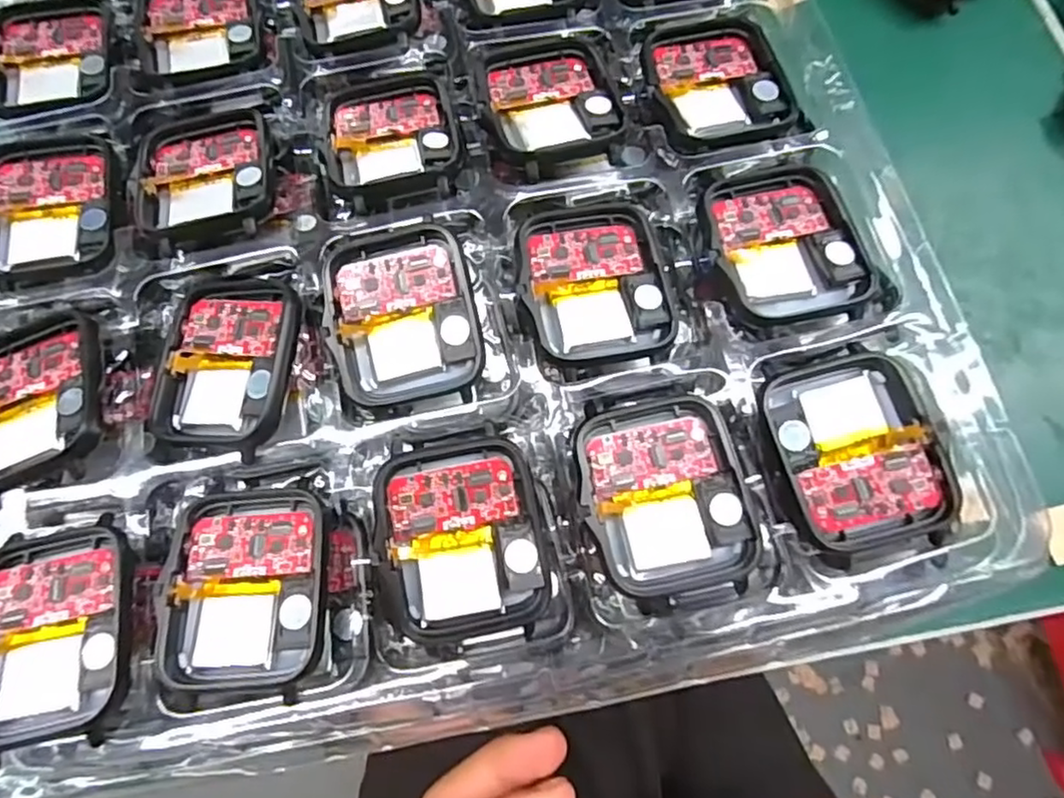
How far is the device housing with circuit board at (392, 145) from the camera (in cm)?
18.5
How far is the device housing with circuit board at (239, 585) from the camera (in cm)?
15.1
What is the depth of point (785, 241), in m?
0.168
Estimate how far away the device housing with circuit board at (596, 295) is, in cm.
17.0
